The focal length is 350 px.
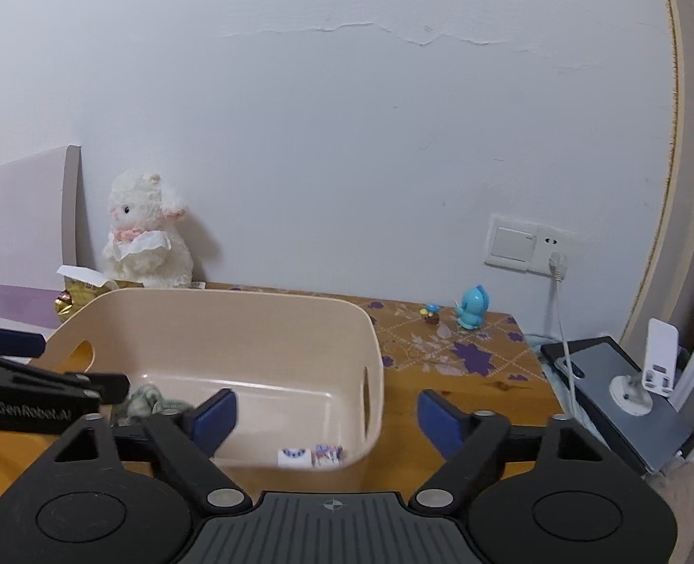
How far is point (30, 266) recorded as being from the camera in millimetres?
544

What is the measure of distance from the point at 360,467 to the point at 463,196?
476mm

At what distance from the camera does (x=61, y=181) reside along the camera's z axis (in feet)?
1.67

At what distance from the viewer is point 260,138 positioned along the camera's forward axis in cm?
53.2

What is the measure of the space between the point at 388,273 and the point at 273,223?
215mm

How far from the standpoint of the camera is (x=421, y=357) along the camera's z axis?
0.48m

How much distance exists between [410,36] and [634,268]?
0.61 metres

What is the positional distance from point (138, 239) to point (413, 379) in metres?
0.45

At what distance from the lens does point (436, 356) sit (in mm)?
479

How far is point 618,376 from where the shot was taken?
19.44 inches

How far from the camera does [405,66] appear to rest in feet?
1.55

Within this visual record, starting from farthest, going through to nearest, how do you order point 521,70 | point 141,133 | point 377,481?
point 141,133
point 521,70
point 377,481

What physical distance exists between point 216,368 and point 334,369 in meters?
0.14

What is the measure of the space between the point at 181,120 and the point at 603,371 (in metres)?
0.87

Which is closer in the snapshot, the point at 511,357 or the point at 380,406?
the point at 380,406

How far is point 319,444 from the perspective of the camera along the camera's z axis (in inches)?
12.58

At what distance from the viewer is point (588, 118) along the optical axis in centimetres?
46.4

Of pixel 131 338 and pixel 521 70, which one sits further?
pixel 521 70

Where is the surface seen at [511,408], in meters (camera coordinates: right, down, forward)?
(0.205, 0.152, 0.385)

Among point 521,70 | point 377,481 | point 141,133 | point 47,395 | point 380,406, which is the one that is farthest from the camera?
point 141,133

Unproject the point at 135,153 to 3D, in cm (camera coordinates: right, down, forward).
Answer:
(-38.7, -24.9, 54.5)

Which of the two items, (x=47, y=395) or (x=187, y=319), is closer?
(x=47, y=395)

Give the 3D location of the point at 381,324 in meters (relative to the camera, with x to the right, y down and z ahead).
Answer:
(0.054, 0.066, 0.547)
